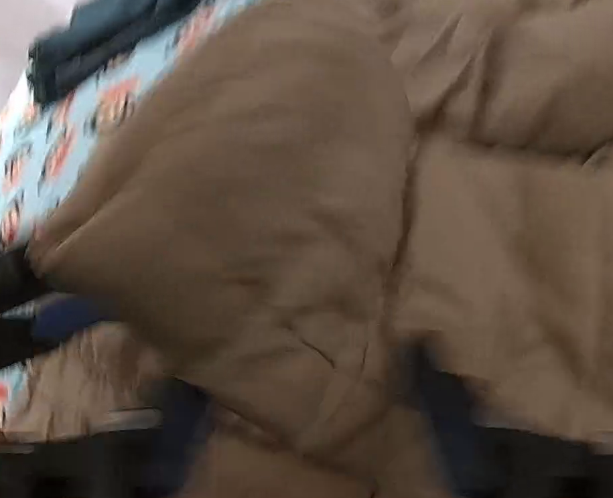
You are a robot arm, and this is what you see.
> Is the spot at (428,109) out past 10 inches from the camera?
No.
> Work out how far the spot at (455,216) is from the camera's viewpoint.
About 6.3 inches.
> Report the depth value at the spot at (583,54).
About 5.7 inches.
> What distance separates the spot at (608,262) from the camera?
About 5.3 inches.
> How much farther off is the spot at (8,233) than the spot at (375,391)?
Approximately 10.9 inches.
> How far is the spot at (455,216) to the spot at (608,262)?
2.7 inches
